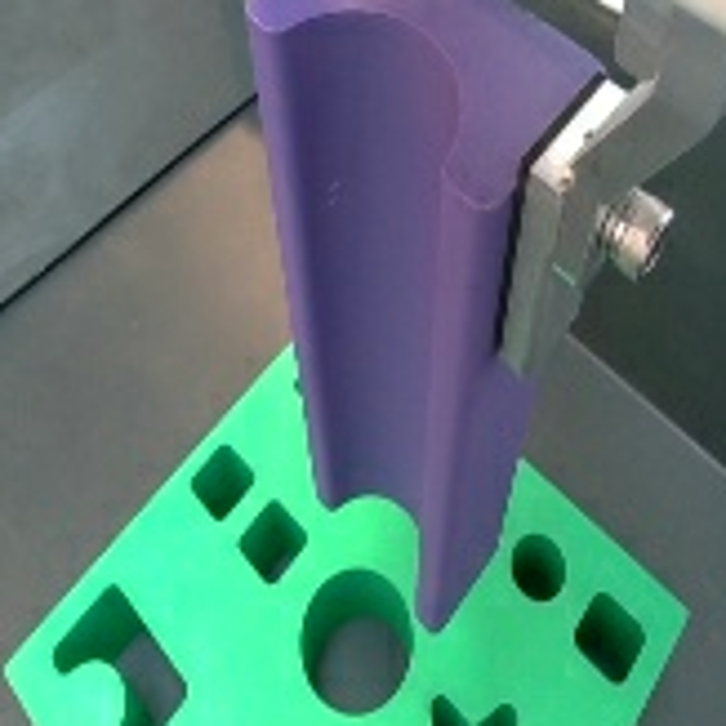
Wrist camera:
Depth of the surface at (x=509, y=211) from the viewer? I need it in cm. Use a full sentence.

The surface at (x=509, y=211) has a depth from the camera of 11.0 centimetres.

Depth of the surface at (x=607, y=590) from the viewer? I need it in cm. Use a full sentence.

The surface at (x=607, y=590) has a depth from the camera of 32.3 centimetres.

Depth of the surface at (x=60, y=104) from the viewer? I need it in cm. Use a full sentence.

The surface at (x=60, y=104) has a depth from the camera of 50.4 centimetres.

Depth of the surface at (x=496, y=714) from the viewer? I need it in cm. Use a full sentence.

The surface at (x=496, y=714) has a depth from the camera of 31.0 centimetres.

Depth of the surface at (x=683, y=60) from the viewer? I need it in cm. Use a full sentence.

The surface at (x=683, y=60) has a depth from the camera of 9.2 centimetres.

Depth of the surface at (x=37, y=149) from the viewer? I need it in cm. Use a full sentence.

The surface at (x=37, y=149) has a depth from the camera of 49.7 centimetres.

